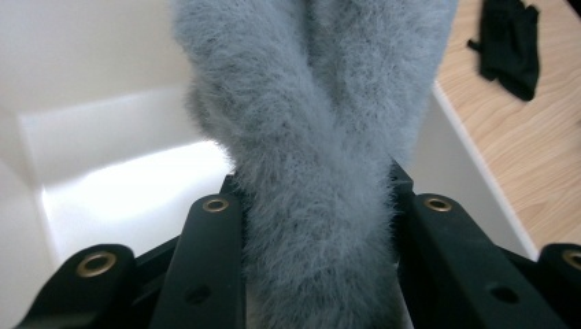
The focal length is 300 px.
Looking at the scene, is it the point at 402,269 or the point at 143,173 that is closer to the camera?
the point at 402,269

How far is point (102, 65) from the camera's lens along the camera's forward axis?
22.0 centimetres

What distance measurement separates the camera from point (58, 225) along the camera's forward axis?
19.6 centimetres

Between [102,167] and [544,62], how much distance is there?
1.919 ft

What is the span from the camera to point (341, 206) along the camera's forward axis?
0.074m

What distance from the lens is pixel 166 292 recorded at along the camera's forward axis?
0.166 feet

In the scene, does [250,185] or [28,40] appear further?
[28,40]

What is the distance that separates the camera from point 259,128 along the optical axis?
0.079 metres

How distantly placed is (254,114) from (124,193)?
0.180m

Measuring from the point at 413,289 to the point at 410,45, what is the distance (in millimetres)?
67

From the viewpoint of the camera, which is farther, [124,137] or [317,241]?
[124,137]

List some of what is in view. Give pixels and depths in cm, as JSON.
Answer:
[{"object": "grey mitten", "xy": [322, 170], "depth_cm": 7.7}]

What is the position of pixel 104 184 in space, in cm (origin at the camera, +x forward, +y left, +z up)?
(21.4, 13.4, -1.5)

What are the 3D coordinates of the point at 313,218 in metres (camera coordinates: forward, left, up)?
(0.073, -0.006, -0.013)

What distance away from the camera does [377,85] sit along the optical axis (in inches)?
3.35

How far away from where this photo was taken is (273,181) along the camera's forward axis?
0.252 ft

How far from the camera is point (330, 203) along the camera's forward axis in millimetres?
74

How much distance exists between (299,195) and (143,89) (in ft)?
0.732
